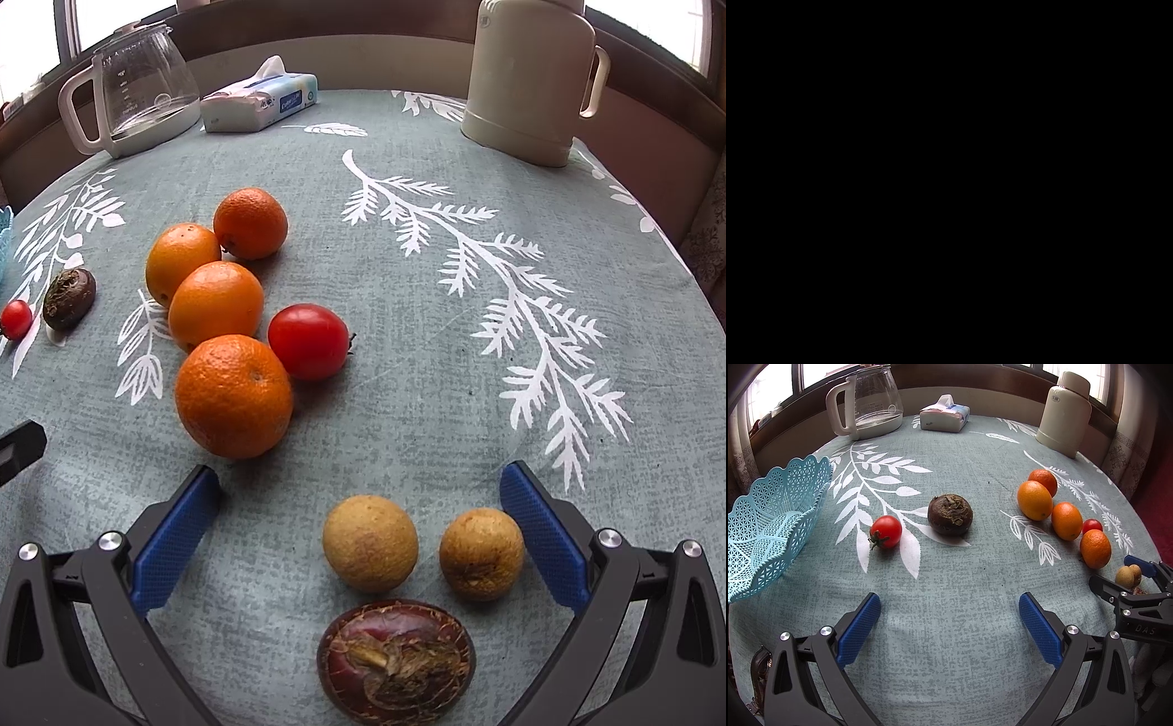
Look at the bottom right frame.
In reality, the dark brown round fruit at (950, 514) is 4 cm wide.
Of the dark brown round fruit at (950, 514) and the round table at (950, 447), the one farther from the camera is the round table.
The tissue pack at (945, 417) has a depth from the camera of 28 cm.
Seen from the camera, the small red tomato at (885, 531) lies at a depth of 12 cm.
